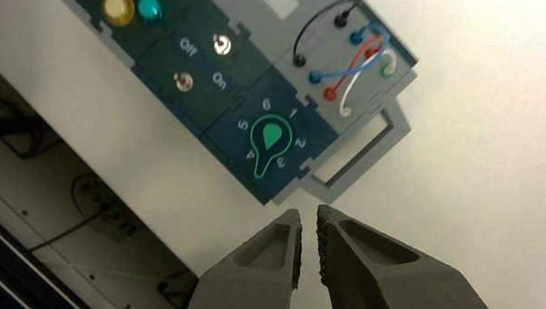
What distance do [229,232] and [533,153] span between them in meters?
0.403

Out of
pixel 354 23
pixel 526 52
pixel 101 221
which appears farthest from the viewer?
pixel 101 221

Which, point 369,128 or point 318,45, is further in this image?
point 369,128

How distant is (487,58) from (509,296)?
0.314m

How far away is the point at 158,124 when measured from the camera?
502 mm

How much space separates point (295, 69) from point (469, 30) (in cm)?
23.6

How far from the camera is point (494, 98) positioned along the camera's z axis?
0.472 m

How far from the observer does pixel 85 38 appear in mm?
493

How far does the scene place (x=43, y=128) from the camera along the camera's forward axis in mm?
812

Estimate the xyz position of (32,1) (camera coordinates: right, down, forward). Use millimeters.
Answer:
(-300, -192, 492)

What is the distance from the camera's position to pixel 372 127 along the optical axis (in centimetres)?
46.9

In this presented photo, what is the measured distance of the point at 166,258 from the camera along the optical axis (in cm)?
81.5

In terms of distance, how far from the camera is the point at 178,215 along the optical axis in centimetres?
51.7

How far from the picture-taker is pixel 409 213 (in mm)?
498

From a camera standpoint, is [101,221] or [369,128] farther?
[101,221]

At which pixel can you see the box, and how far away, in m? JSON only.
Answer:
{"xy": [241, 59], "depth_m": 0.399}

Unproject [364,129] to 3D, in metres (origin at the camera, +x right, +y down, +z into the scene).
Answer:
(0.112, -0.031, 0.469)

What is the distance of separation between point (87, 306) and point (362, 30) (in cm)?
50.6
